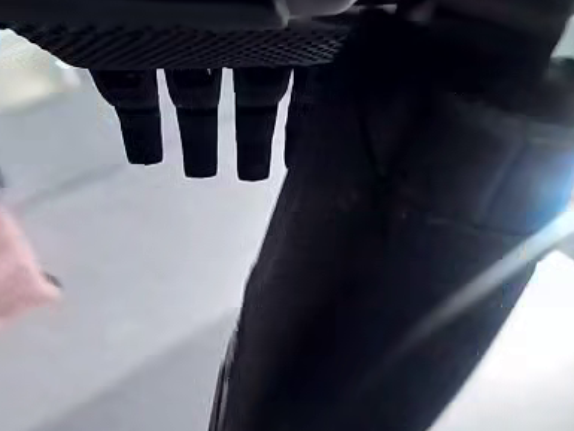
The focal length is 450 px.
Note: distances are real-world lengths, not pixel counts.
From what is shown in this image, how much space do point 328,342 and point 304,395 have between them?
0.011 meters

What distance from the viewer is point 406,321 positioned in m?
0.064

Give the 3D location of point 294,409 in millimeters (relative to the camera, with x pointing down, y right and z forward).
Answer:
(30, 1, 72)

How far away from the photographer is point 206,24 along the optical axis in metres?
0.060

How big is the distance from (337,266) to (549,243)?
0.026 metres

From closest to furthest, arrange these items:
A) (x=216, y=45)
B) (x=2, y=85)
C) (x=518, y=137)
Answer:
(x=518, y=137)
(x=216, y=45)
(x=2, y=85)

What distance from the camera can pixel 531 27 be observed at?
0.173 ft

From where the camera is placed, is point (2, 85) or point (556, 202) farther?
point (2, 85)

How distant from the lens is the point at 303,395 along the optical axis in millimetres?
70

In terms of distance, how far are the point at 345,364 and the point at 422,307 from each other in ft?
0.047

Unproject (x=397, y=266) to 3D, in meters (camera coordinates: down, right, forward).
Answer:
(0.006, 0.014, 0.060)

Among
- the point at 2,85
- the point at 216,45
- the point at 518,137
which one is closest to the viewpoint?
the point at 518,137

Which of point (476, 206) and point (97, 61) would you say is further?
point (97, 61)

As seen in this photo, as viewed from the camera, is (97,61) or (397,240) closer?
(397,240)

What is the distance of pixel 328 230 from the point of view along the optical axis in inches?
2.43

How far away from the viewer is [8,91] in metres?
0.665

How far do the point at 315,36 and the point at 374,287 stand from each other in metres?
0.038

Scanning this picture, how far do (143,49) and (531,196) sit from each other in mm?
61

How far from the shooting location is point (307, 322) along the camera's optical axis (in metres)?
0.066

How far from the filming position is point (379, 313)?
63 millimetres

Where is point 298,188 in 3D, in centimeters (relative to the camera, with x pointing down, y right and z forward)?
(-0.4, 0.2, 6.5)

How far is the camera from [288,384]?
0.070 m
